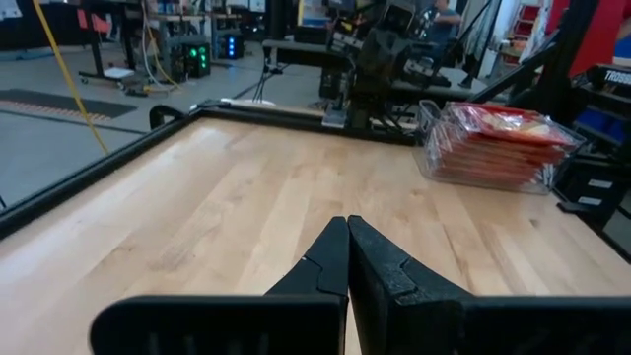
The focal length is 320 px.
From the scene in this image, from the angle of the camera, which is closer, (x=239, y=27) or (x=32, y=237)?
(x=32, y=237)

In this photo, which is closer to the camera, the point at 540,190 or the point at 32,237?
the point at 32,237

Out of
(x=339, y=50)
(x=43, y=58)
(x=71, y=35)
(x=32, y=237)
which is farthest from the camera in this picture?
(x=43, y=58)

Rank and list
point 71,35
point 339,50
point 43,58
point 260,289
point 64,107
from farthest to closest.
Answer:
point 43,58 → point 71,35 → point 64,107 → point 339,50 → point 260,289

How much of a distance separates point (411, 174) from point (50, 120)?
354.8 cm

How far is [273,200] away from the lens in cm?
45.2

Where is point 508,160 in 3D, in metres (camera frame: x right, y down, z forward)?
(0.315, -0.034, 0.525)

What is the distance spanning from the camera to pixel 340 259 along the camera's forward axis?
0.075m

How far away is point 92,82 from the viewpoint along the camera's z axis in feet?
13.322

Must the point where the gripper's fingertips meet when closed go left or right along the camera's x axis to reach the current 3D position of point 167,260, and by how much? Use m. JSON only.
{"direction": "left", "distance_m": 0.166}

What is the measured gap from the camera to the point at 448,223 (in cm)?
44.3

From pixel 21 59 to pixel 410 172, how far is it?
21.232ft

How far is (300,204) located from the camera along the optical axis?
1.478 feet

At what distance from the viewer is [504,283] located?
1.136ft

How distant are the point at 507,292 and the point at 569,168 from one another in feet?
1.634

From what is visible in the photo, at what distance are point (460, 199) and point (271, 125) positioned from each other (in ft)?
1.419

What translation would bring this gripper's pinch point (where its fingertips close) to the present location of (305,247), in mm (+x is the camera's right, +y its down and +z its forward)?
(-25, 58, 260)

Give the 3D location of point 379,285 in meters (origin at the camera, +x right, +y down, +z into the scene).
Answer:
(0.013, 0.023, 0.070)

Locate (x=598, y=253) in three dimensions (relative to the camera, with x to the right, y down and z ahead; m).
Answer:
(0.368, 0.096, 0.414)

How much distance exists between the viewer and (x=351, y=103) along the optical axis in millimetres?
700

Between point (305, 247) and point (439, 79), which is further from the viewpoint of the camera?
point (439, 79)

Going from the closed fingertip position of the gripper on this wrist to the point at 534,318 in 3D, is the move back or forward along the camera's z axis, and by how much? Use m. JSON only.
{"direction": "back", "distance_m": 0.075}

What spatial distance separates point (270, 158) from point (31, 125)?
3298 millimetres

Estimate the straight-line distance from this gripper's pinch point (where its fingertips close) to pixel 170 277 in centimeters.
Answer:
26.2

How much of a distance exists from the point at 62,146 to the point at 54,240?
2.770m

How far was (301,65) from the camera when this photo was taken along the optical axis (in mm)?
1060

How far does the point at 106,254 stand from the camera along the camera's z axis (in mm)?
326
